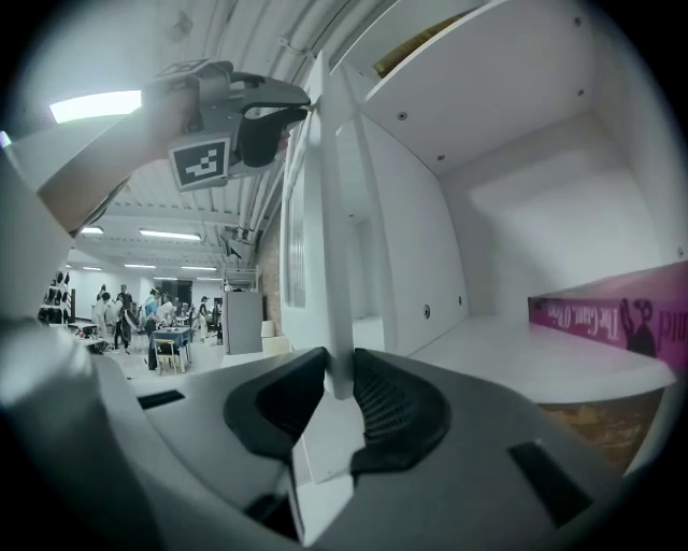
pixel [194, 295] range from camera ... 3.28 metres
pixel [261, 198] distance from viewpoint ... 1.67 metres
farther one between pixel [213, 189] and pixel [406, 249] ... pixel [213, 189]
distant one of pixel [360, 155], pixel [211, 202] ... pixel [211, 202]
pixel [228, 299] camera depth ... 1.95 metres
